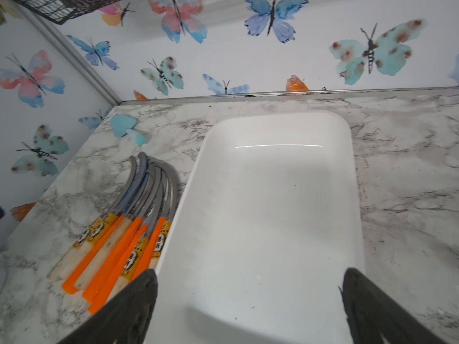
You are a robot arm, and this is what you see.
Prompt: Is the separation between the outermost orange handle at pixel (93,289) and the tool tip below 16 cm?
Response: no

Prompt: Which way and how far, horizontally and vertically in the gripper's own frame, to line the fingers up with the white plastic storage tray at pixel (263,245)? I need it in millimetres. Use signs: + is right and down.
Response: [+29, +146]

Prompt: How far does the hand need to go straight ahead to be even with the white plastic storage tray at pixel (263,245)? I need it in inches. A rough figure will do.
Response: 6

